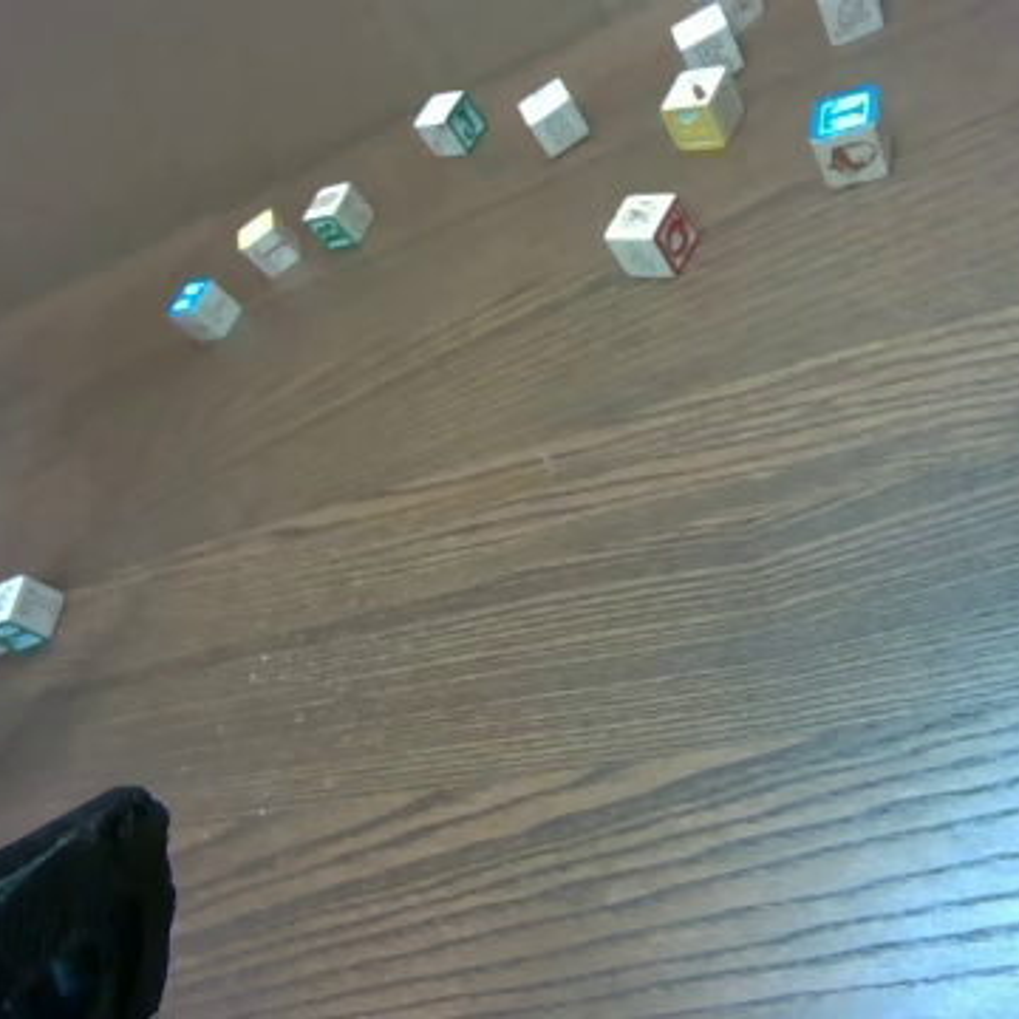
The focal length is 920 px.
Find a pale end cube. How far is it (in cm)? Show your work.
Pixel: (652, 236)
Edges: (607, 234), (697, 234)
Size in the image = 697 - 607 = 90 px
Physical size ≈ 4.5 cm
Depth = focal length × physical size / size in the image = 920 × 4.5 / 90 = 46.0 cm
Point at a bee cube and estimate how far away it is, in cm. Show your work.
Pixel: (847, 142)
Edges: (839, 93), (856, 182)
Size in the image = √((856 - 839)² + (182 - 93)²) = 91 px
Physical size ≈ 4.1 cm
Depth = focal length × physical size / size in the image = 920 × 4.1 / 91 = 41.5 cm
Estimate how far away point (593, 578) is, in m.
0.381
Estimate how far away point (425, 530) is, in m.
0.444
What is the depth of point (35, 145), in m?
0.771
